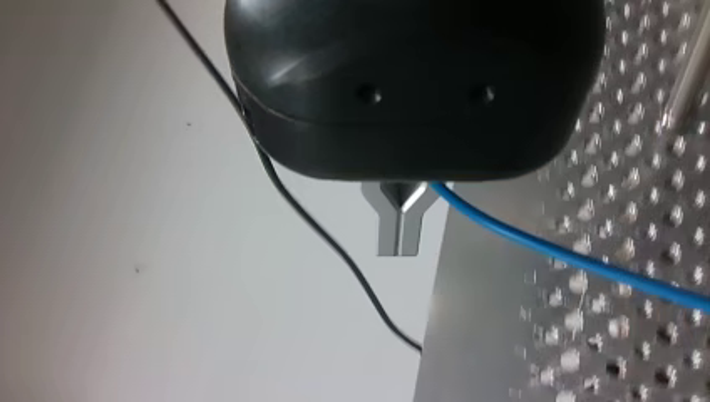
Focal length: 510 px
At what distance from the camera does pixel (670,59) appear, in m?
0.285 meters or so.
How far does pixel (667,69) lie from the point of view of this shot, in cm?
It's 28.3 centimeters away.
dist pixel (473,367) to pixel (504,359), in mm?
I'd say 17 millimeters.
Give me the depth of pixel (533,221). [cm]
27.9 centimeters.
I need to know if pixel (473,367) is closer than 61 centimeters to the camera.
yes
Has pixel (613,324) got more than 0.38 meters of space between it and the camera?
no
